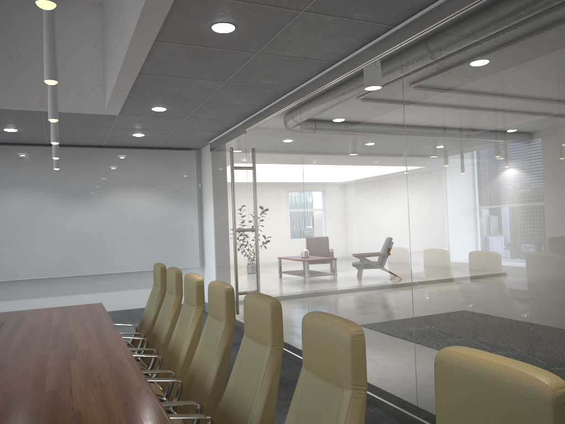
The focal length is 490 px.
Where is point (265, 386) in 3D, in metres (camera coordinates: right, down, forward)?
(-0.09, 0.92, 2.57)

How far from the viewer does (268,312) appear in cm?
264

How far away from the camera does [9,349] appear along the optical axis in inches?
153

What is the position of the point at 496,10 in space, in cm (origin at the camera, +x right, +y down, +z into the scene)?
(148, -139, 338)

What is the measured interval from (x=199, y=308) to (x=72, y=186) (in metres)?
6.46

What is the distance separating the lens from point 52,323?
4.96 m

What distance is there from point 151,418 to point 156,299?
3256 millimetres

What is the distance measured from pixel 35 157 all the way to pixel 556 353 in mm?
9043

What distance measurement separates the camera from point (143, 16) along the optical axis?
388 cm

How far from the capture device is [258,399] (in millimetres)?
2562

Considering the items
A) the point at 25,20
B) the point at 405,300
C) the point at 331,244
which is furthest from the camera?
the point at 25,20

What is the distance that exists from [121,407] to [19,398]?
2.19ft

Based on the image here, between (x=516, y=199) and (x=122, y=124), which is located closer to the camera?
(x=516, y=199)

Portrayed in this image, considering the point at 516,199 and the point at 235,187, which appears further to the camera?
the point at 235,187

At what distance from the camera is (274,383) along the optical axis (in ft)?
8.48

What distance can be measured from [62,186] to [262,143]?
14.6ft

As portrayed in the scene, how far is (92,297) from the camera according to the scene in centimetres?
970

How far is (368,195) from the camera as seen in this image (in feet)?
15.8

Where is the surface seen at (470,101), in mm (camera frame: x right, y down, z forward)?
(1388, -811, 3605)

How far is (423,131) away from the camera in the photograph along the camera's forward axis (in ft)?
13.4

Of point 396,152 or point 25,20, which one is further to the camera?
point 25,20

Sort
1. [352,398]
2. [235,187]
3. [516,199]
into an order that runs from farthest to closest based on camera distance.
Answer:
1. [235,187]
2. [516,199]
3. [352,398]

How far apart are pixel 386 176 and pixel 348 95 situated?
1.08 m
